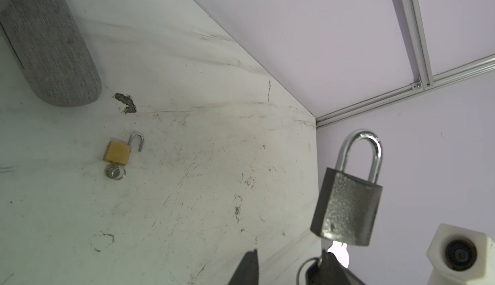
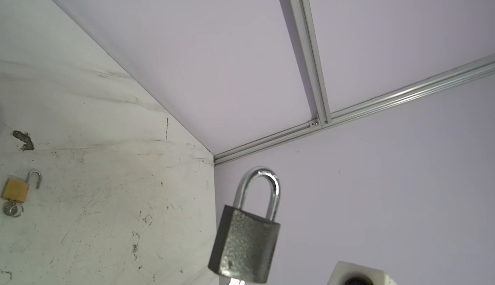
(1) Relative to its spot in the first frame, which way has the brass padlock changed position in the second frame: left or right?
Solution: left
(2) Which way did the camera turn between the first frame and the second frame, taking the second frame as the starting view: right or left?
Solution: left
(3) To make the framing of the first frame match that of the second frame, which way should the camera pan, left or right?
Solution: right
